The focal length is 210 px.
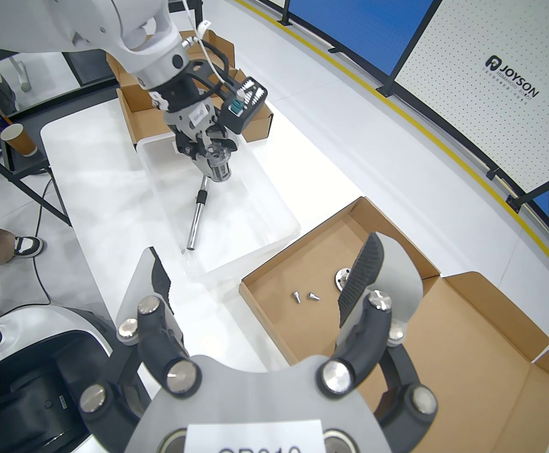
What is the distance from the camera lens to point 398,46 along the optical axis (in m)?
1.568

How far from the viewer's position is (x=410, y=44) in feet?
4.900

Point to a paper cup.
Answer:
(18, 139)

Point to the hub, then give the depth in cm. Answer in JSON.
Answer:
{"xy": [219, 165], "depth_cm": 36.1}

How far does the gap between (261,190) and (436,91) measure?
2055 mm

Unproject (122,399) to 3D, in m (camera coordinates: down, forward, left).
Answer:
(0.057, 0.063, 0.046)

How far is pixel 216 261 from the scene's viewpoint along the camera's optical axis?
15.40 inches

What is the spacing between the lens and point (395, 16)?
4.812 feet

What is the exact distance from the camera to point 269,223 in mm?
440

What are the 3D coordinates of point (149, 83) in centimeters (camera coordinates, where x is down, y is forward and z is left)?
(-17.4, 24.7, 14.6)

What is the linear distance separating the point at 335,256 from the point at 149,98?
62.1 cm

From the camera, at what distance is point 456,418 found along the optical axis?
251mm

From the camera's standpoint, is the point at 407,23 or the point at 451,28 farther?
the point at 407,23

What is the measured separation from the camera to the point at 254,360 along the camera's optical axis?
0.323 meters

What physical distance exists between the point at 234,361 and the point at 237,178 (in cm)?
35.9

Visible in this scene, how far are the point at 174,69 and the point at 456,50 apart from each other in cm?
212.0

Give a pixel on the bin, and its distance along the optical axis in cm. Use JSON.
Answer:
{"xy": [275, 205], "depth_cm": 41.1}

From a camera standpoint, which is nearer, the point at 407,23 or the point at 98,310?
the point at 98,310

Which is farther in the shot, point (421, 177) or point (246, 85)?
point (421, 177)

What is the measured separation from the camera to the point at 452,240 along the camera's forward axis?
1.250 meters
